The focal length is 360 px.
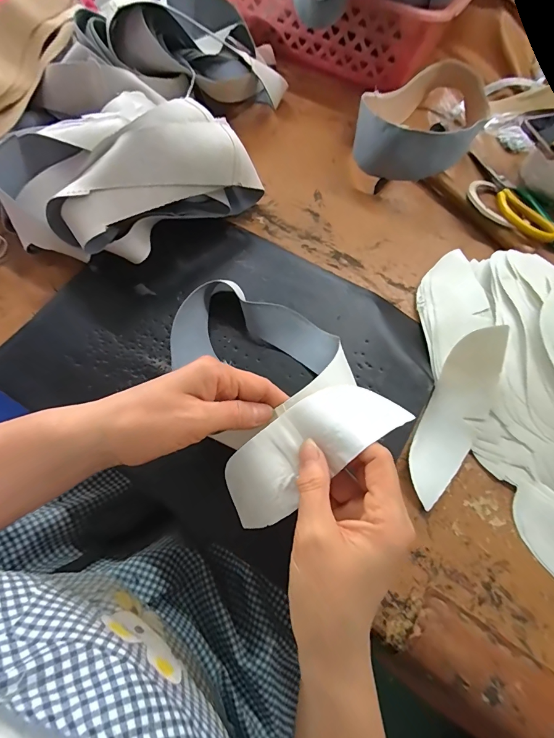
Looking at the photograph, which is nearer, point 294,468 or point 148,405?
point 148,405

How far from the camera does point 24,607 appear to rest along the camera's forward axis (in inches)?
8.02

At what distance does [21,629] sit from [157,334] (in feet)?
0.923

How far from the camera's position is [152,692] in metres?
0.185

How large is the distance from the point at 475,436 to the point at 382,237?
0.276 metres

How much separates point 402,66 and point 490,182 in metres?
0.225

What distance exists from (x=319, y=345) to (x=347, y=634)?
264 mm

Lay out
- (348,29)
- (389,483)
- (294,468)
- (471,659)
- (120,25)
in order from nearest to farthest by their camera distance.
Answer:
(389,483) < (294,468) < (471,659) < (120,25) < (348,29)

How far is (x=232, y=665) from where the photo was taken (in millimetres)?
363

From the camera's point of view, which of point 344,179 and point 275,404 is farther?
point 344,179

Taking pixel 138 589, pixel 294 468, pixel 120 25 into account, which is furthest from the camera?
pixel 120 25

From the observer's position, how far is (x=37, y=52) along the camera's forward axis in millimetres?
489

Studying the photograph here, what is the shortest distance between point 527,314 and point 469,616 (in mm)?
300

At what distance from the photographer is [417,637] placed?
0.314 m

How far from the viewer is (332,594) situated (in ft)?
0.665

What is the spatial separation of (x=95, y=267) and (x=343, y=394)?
14.19 inches

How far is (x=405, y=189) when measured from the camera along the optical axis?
52.0 centimetres

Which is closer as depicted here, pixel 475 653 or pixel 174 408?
pixel 174 408

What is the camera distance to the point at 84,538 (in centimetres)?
42.2

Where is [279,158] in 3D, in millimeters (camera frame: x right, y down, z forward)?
(3, -313, 541)

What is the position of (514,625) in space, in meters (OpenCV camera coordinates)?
(0.210, 0.227, 0.323)

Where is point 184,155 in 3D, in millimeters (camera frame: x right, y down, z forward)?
(-97, -224, 382)

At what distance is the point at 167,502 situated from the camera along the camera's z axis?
1.606 ft
